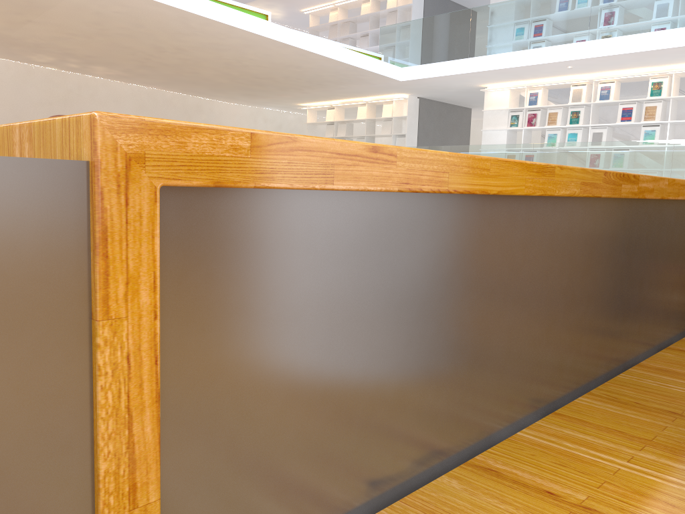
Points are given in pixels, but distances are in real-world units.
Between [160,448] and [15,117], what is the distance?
1147 centimetres

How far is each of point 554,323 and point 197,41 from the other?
859 cm

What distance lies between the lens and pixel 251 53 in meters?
9.00

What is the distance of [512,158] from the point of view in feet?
11.7

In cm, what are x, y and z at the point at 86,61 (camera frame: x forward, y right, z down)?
(1003, -433, -330)

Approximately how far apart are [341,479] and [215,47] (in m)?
9.07

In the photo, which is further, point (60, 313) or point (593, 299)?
point (593, 299)

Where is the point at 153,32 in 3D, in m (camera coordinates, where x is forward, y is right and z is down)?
(8.33, -2.65, -3.15)

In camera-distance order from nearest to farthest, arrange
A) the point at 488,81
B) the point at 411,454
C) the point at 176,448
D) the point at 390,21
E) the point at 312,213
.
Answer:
the point at 176,448
the point at 312,213
the point at 411,454
the point at 488,81
the point at 390,21

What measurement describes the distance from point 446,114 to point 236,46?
16.8ft

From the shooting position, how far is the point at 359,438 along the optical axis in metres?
0.65

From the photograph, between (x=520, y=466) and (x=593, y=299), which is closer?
(x=520, y=466)

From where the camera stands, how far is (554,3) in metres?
8.13

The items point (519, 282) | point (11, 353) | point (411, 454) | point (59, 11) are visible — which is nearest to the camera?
point (11, 353)

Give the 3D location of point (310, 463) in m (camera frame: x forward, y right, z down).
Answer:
(0.60, -0.03, 0.21)

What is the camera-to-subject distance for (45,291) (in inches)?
15.6

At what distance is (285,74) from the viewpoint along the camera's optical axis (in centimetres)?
1014

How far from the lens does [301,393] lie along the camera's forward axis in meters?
0.58

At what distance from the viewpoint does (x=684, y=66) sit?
806 cm

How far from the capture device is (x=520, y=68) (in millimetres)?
8554

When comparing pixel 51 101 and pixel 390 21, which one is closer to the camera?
pixel 51 101

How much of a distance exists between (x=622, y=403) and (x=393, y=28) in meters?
9.92

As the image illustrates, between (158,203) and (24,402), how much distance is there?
162 millimetres
